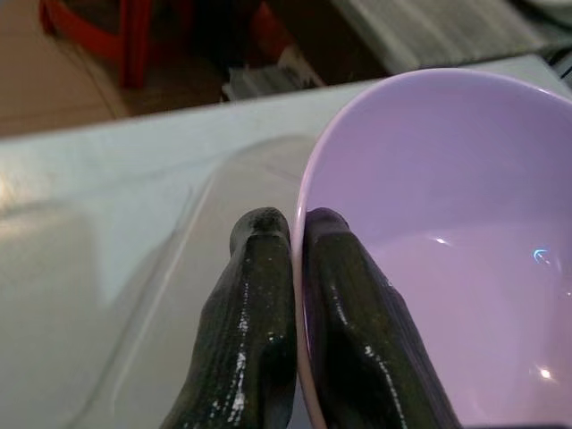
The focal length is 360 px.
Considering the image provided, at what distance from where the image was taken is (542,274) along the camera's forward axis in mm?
147

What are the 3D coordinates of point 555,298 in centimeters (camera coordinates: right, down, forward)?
(10.7, 3.6, 14.4)

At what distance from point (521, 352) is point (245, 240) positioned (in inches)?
4.86

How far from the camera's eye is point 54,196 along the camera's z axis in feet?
0.381

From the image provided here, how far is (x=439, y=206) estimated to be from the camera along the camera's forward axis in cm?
14.3

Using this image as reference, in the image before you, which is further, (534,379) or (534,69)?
(534,69)

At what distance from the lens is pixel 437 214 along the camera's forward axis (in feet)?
0.471

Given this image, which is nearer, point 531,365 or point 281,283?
point 281,283

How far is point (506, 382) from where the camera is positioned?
0.424 ft

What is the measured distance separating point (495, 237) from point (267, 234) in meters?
0.116

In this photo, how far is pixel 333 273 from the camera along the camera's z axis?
0.067 m

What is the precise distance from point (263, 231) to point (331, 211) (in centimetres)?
2.2

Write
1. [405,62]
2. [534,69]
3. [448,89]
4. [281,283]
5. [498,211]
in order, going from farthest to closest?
[534,69] > [405,62] > [498,211] > [448,89] > [281,283]

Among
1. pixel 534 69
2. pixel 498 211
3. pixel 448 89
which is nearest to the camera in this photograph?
pixel 448 89

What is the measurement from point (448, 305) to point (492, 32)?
36.5 cm

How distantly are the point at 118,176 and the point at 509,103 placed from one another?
0.144m

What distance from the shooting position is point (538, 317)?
5.56 inches

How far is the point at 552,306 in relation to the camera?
0.469ft

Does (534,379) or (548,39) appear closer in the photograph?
(534,379)

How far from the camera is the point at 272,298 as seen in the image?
0.062 metres

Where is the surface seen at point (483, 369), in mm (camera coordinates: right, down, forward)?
(71, 58, 130)

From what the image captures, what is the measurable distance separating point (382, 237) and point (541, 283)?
0.069 meters

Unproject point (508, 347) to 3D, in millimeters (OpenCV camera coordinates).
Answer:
(84, 52, 136)
